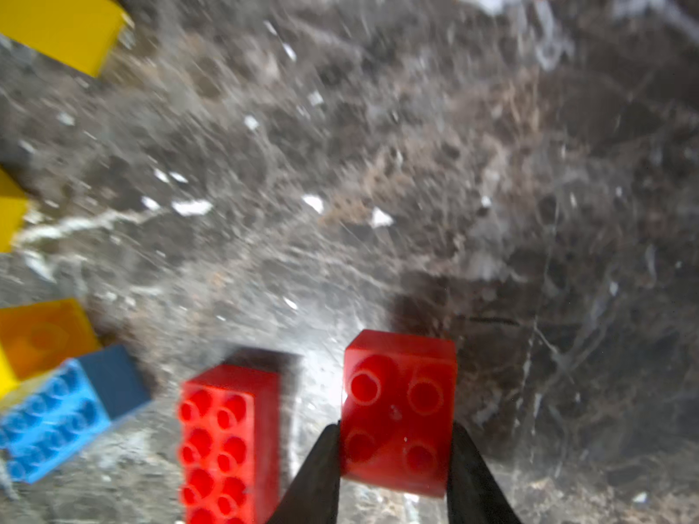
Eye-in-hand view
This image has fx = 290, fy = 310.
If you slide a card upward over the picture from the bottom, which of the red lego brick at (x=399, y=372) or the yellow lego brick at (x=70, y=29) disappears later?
the yellow lego brick

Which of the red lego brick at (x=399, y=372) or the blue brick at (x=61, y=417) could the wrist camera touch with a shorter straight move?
the red lego brick

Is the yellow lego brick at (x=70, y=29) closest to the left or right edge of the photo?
left

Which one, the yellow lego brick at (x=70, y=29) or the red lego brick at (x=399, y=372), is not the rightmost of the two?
the yellow lego brick

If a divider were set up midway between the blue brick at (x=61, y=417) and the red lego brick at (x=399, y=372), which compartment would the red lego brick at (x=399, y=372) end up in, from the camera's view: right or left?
right

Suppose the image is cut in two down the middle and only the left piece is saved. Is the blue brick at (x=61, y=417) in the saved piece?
yes

